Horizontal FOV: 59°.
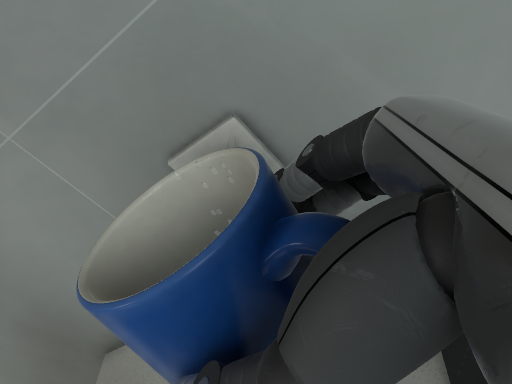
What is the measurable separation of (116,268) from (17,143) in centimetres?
31.0

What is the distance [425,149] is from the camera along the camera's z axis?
0.10 m

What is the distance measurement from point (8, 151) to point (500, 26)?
17.21 inches

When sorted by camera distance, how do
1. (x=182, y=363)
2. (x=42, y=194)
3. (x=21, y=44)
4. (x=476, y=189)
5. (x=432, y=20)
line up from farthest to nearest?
(x=42, y=194), (x=21, y=44), (x=432, y=20), (x=182, y=363), (x=476, y=189)

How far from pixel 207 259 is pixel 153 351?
39mm

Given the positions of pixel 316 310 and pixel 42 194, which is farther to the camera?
pixel 42 194

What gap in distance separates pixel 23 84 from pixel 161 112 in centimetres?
11.8

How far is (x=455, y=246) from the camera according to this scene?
0.246 feet

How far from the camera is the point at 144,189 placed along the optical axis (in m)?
0.46

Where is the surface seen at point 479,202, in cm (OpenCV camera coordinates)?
(3.6, 0.2, 7.3)

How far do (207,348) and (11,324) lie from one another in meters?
0.61

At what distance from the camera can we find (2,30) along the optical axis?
358mm

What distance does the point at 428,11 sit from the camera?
333 mm

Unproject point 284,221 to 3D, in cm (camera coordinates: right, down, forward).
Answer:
(0.9, 0.9, 13.8)

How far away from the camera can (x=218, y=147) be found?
40.9 cm

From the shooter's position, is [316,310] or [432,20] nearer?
[316,310]

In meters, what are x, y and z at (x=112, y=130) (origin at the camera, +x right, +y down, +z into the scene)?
(-0.130, -0.056, 0.414)

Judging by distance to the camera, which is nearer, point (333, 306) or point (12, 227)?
point (333, 306)

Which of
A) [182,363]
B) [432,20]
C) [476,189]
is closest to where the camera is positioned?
[476,189]

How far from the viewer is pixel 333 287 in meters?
0.09

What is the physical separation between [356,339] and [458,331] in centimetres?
1.8

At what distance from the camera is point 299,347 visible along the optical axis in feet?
0.30

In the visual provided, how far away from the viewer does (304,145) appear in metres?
0.41
